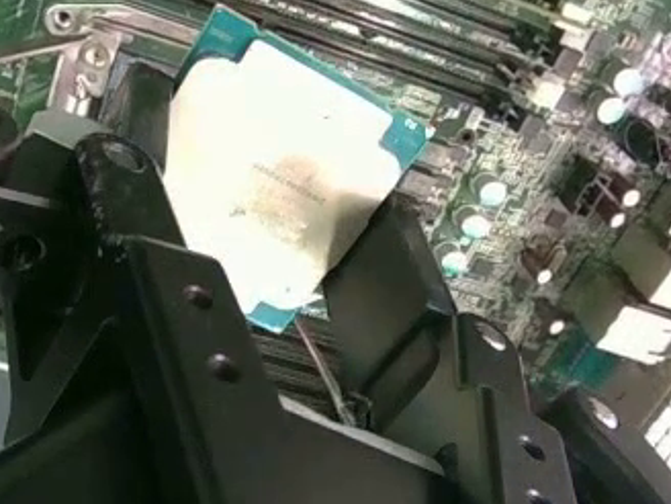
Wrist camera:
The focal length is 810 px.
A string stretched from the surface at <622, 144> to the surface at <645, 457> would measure 17 cm.
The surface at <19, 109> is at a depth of 23 cm.
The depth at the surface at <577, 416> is 12 cm.
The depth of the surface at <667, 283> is 26 cm.
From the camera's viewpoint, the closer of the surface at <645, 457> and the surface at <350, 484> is the surface at <350, 484>.
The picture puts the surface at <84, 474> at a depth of 7 cm.
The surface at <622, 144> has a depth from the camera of 27 cm.
